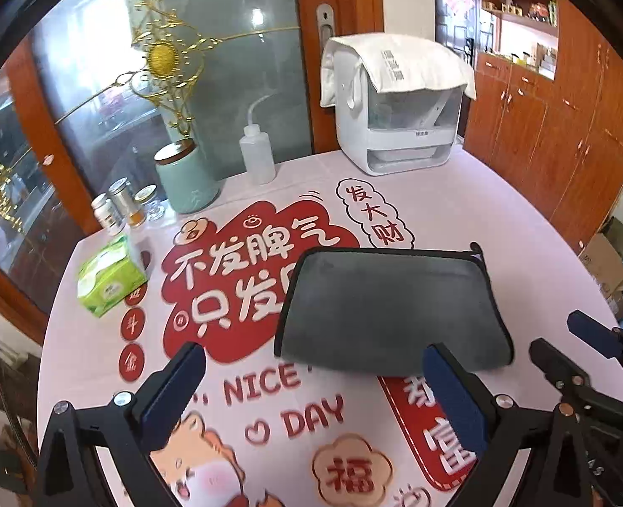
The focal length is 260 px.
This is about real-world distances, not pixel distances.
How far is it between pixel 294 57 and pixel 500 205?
557mm

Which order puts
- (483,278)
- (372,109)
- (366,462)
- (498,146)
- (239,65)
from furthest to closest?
(498,146) > (239,65) > (372,109) > (483,278) > (366,462)

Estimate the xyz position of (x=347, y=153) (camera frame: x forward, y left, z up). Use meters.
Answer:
(0.551, -0.082, 0.227)

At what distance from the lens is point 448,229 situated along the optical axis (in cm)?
41.1

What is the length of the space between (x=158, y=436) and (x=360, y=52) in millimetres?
488

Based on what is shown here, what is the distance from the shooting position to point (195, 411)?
247 mm

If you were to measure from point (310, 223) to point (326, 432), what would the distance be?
12.82 inches

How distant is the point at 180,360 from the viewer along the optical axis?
8.7cm

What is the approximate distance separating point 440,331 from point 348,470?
0.197 meters

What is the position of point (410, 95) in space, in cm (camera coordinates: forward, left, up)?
(40.7, -19.0, 30.9)

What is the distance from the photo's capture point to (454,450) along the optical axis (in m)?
0.190

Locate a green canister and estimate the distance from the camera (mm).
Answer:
(186, 179), 448 mm

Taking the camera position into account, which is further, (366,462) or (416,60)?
(416,60)

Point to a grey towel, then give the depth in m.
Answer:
(390, 306), 0.316 m

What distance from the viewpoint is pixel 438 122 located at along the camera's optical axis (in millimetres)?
452

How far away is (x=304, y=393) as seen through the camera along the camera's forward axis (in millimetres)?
260

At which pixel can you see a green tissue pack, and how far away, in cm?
(110, 276), 33.1 cm

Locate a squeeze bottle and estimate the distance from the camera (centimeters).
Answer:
[257,154], 49.5 centimeters

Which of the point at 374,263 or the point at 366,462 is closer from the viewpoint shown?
the point at 366,462

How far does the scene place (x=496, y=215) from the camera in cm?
42.8

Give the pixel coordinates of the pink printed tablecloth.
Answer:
[481,221]

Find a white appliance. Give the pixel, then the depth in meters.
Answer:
(401, 129), 0.432 meters

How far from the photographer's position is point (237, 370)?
0.283 m
